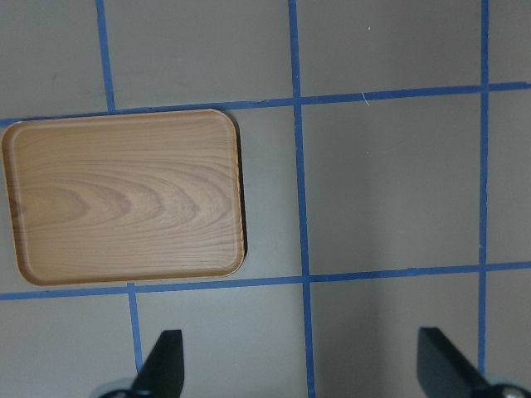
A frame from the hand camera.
Left or right: which way must the jaws travel to line up with the tray located at x=128, y=196?
left
Camera distance of the tray located at x=128, y=196? I need it in cm.
51.2cm
on the wrist cam picture how far up or down is the tray located at x=128, y=196 from where the fingers aim
I need it in cm.
up 2.4cm
